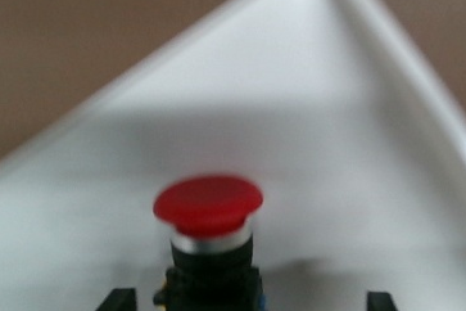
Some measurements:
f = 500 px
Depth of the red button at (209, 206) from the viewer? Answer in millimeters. Looks like 173 mm.
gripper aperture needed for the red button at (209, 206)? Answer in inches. Something like 1.5 in.
